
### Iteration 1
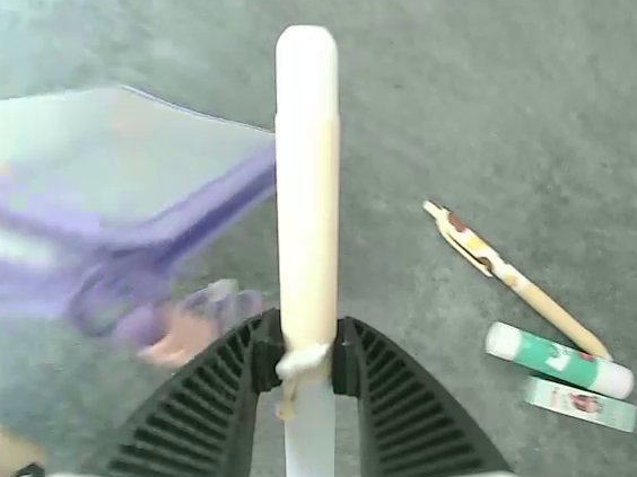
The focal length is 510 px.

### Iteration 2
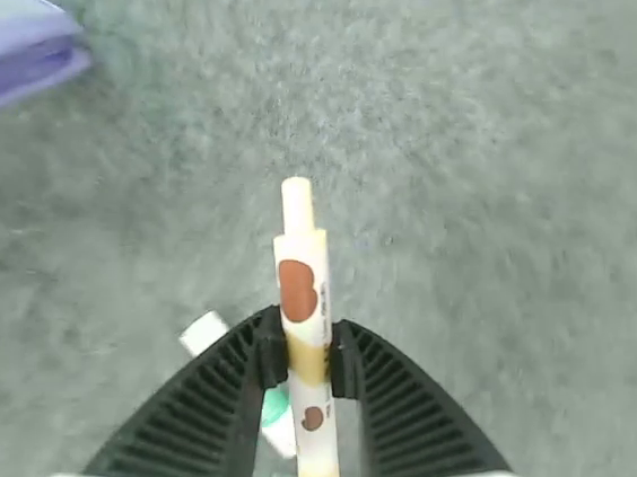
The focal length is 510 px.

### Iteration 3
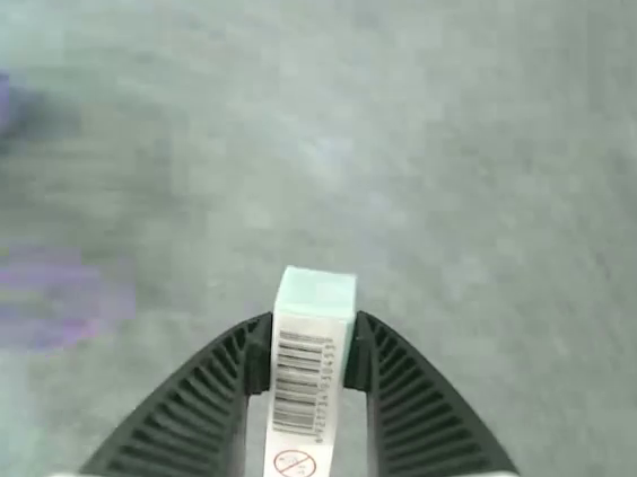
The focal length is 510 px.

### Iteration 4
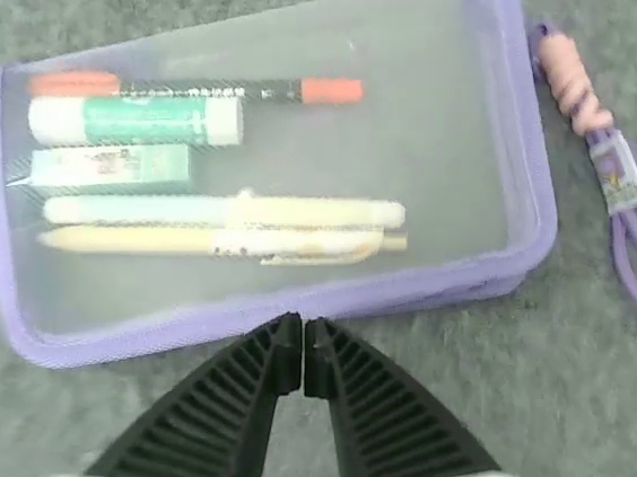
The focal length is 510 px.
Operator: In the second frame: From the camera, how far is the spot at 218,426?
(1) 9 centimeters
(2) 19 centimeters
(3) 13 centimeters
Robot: (1) 9 centimeters
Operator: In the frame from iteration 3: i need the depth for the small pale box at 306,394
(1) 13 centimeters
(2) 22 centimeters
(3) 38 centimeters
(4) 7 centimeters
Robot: (1) 13 centimeters
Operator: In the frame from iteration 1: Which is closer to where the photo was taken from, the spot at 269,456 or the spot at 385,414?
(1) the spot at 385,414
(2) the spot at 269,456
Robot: (1) the spot at 385,414
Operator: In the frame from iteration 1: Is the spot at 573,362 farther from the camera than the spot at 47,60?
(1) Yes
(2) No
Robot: (2) No
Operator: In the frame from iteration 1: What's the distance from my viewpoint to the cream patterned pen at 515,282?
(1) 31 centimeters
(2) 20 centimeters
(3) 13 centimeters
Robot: (1) 31 centimeters
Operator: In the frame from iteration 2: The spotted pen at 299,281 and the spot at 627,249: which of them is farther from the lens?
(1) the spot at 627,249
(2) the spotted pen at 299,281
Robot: (1) the spot at 627,249
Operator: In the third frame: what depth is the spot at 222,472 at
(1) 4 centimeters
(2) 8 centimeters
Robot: (2) 8 centimeters
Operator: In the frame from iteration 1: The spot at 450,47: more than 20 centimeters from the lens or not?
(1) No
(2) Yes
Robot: (2) Yes
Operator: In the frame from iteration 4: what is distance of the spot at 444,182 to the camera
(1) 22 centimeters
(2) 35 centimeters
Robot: (1) 22 centimeters
